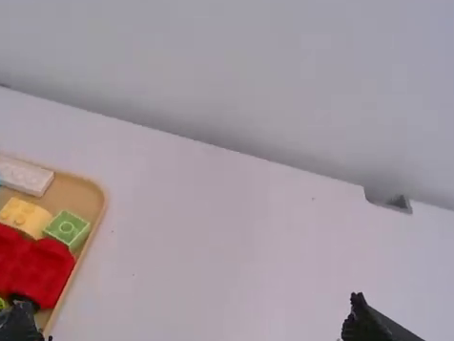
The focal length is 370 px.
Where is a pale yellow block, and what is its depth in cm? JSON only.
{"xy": [23, 215], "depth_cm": 35.9}
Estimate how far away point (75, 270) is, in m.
0.344
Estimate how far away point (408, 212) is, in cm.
50.5
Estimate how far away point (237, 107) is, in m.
0.502
